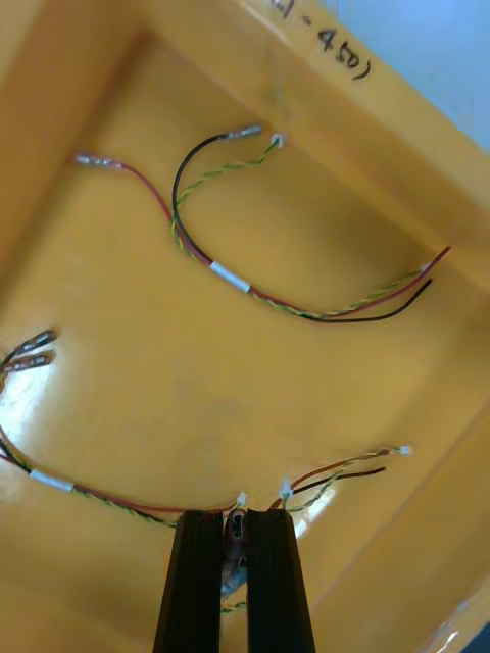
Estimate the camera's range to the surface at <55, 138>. around 17.6 centimeters
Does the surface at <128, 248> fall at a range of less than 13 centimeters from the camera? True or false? false
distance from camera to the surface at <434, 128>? around 13.8 centimeters
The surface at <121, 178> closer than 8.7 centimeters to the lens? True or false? false
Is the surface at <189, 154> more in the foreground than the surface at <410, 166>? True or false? false
